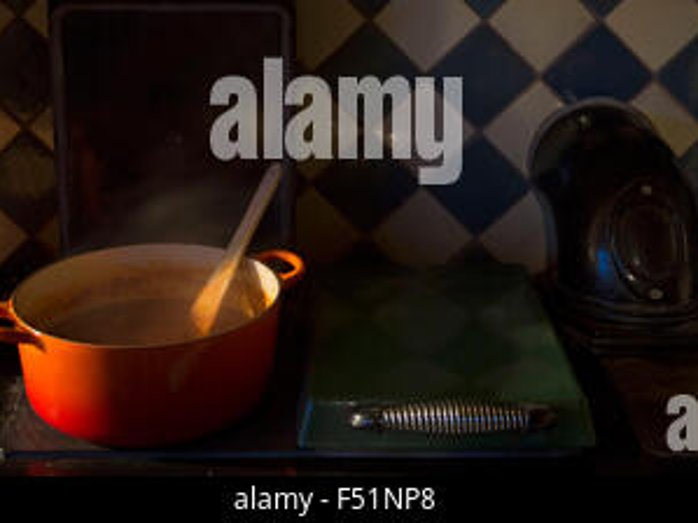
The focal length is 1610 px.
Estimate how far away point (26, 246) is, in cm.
209.2
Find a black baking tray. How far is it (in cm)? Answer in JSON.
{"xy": [157, 117], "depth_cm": 194.9}
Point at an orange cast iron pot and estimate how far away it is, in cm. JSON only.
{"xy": [138, 370], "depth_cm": 158.6}
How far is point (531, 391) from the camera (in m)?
1.68
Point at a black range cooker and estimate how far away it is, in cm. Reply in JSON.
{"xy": [271, 433], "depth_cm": 166.7}
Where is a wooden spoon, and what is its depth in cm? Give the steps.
Location: (234, 257)
Edge pixels: (199, 332), (278, 164)
Size in the image = sqrt((278 - 199)**2 + (332 - 164)**2) = 186 px
True size ~ 20.0 cm
Depth = focal length * true size / size in the image = 1610 * 20.0 / 186 = 173.1 cm
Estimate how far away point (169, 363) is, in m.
1.59
